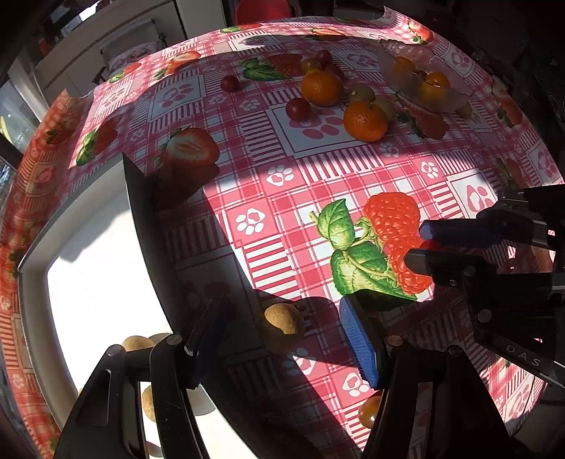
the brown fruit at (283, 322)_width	2.1 centimeters.
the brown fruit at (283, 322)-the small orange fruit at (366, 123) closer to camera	The brown fruit.
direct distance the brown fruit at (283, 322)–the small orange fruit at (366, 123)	14.8 centimeters.
